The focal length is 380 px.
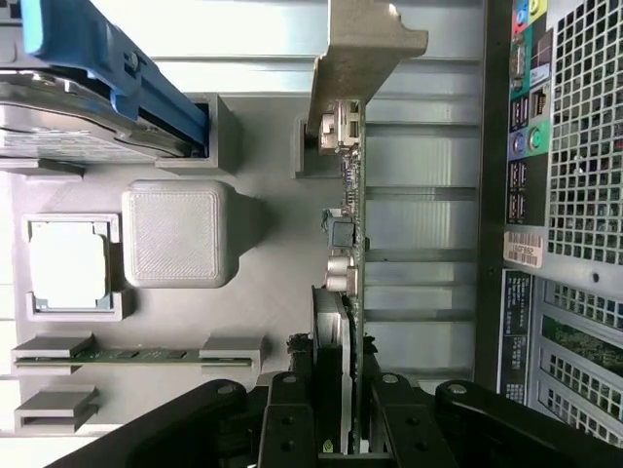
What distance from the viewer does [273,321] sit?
24.5 cm

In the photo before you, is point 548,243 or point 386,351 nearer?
point 548,243

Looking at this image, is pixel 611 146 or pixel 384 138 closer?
pixel 611 146

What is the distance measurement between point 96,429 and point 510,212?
11.79 inches

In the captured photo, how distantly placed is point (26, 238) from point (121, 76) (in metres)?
0.173

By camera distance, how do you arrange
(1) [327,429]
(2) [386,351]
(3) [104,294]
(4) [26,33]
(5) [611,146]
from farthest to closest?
(2) [386,351], (3) [104,294], (5) [611,146], (1) [327,429], (4) [26,33]

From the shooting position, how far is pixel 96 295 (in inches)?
8.89

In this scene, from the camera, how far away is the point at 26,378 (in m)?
0.245

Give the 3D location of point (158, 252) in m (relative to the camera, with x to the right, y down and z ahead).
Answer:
(-0.040, 0.003, 0.099)

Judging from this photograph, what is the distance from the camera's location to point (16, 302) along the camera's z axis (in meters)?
0.242

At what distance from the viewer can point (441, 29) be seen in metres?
0.234

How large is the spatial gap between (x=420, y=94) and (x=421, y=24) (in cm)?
4.2

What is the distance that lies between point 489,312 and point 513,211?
6.3 centimetres

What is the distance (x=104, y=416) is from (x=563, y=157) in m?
0.305

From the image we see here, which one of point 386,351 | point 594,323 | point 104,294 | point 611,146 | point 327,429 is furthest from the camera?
point 386,351

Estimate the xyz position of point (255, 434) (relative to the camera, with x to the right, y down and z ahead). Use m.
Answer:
(-0.014, 0.051, 0.099)

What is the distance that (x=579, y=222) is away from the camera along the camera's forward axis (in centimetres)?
17.0

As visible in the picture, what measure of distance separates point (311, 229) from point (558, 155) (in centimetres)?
13.7

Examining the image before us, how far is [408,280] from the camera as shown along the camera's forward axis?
0.249 m

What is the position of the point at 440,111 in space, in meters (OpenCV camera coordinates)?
(0.081, -0.079, 0.239)

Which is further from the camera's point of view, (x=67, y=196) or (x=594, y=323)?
(x=67, y=196)

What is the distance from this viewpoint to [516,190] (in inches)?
8.59

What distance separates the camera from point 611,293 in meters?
0.150
